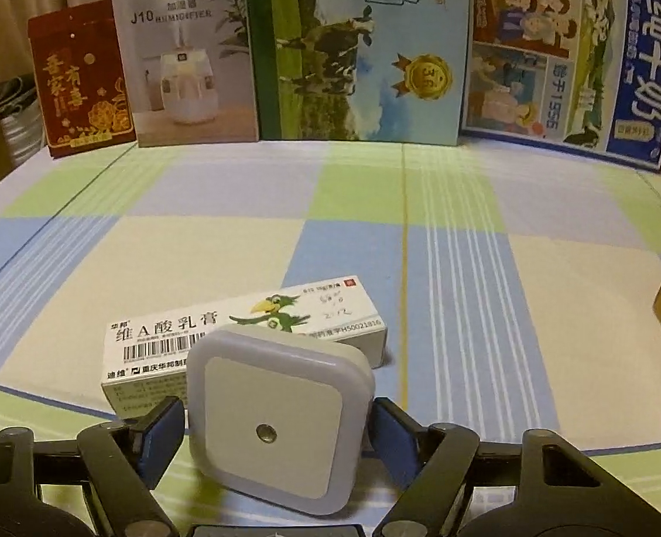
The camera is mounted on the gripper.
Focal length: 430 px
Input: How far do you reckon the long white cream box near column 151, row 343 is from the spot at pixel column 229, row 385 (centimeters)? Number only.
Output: 5.7
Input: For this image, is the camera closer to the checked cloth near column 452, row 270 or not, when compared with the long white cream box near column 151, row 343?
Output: No
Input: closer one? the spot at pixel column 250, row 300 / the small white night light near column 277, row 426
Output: small white night light near column 277, row 426
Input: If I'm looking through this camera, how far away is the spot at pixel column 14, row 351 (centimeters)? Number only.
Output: 20.3
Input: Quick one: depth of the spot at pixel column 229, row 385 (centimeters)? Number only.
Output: 14.2
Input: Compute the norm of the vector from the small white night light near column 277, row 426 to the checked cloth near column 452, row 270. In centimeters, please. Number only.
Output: 16.6
